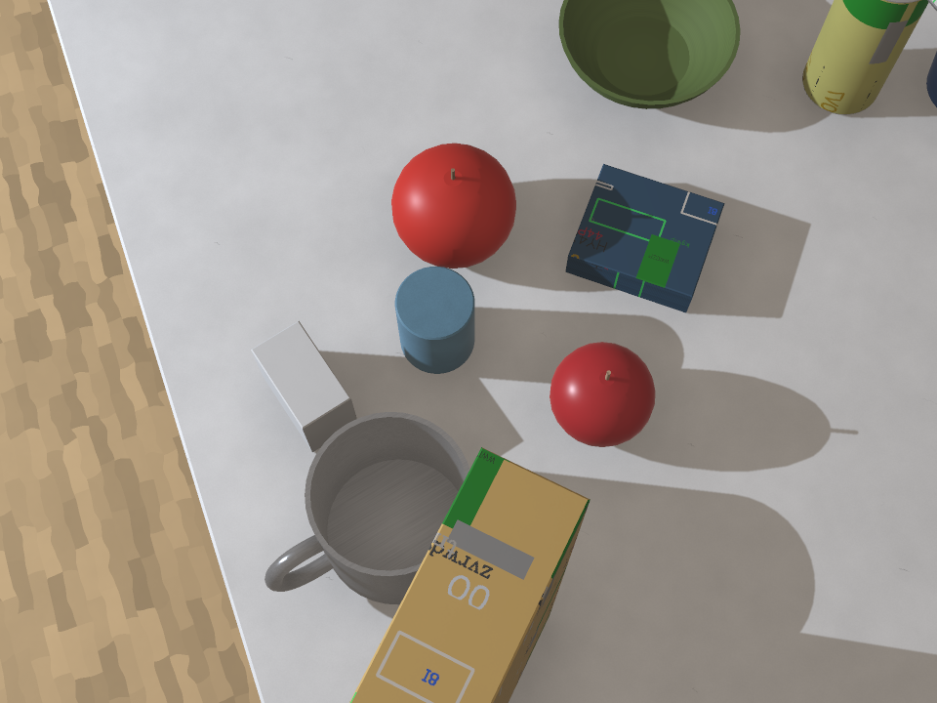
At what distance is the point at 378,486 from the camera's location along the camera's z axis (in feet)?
2.538

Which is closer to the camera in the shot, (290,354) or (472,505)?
(472,505)

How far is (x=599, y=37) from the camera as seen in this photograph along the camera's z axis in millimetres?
888

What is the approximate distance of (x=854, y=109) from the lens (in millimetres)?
860

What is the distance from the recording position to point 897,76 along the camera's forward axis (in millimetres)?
881

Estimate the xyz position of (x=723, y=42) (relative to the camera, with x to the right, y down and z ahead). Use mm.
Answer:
(174, -211, 863)

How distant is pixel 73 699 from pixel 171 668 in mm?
112

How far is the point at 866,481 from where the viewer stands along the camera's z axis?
77.8 cm

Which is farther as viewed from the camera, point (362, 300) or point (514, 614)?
point (362, 300)

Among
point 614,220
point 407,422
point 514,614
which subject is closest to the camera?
point 514,614

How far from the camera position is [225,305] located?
821 millimetres

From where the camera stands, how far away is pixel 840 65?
0.819 meters

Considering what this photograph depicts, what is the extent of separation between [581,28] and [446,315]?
0.840 feet

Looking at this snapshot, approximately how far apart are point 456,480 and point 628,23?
359mm

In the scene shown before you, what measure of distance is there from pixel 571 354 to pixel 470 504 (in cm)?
28.8

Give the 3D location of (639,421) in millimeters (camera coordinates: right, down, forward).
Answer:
(101, 41, 748)

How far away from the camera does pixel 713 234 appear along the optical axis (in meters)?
0.808
